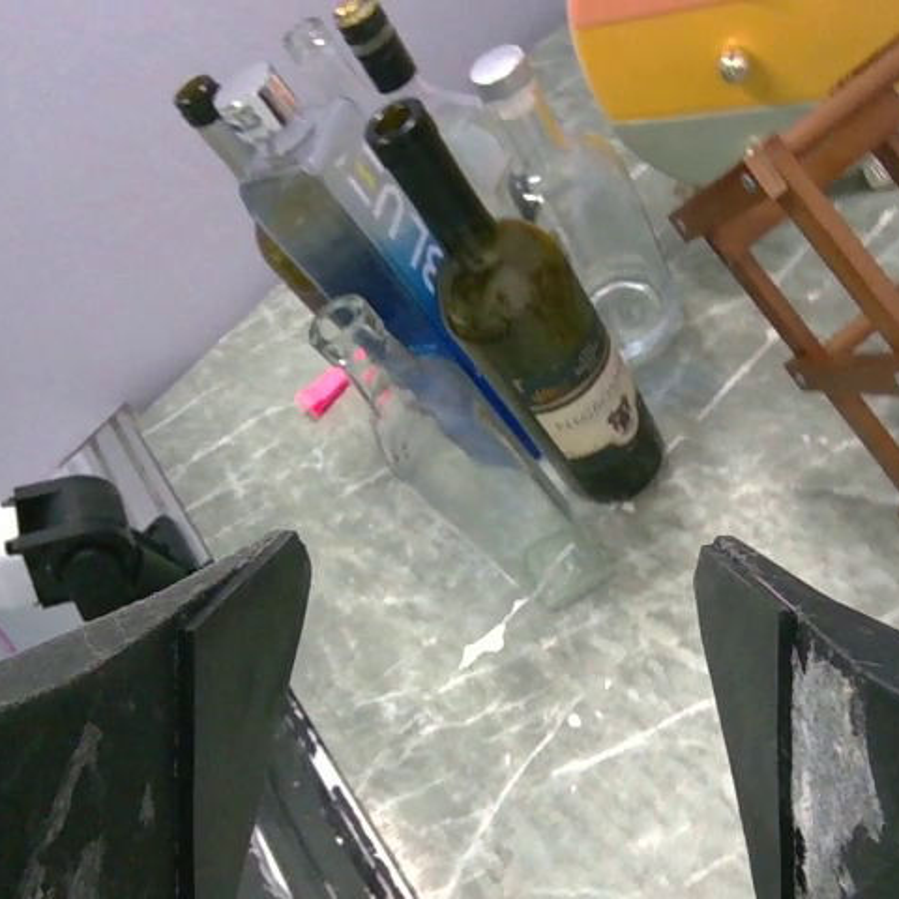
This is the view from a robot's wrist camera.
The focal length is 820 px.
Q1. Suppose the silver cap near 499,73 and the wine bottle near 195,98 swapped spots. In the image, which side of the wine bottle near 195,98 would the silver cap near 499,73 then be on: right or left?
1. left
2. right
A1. 1.

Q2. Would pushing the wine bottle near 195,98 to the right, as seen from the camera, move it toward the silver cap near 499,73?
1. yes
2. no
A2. 1.

